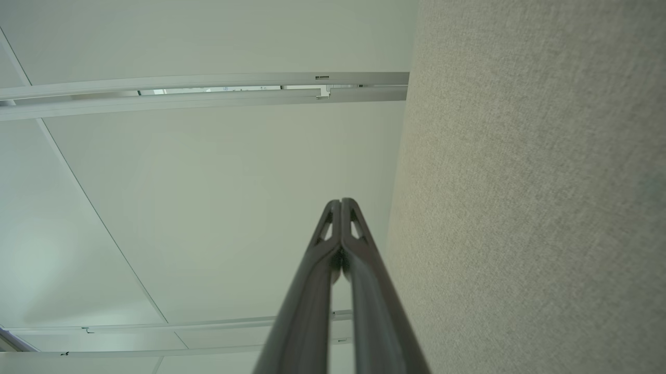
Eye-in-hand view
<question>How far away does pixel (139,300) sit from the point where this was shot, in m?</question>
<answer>1.014 m</answer>
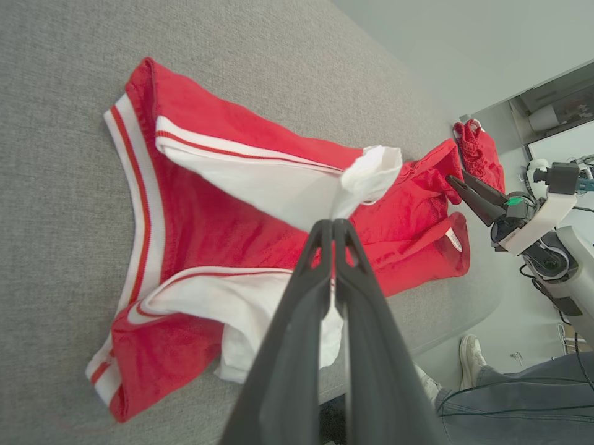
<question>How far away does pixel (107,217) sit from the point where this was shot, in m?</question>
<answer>0.168 m</answer>
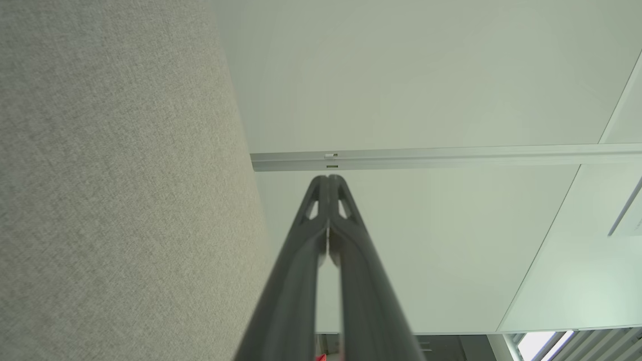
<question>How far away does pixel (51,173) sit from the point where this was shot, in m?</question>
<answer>0.133 m</answer>
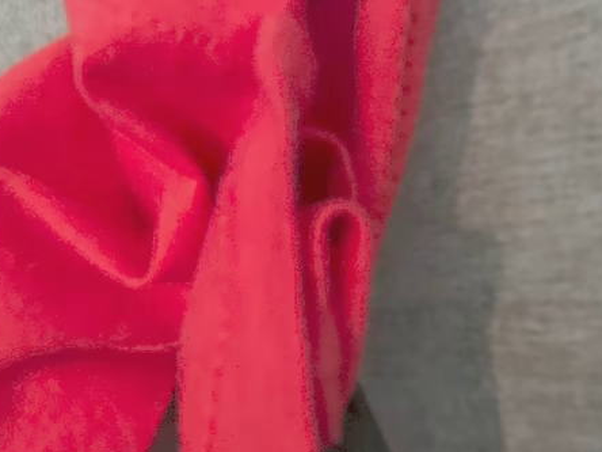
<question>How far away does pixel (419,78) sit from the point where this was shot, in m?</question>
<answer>0.084 m</answer>
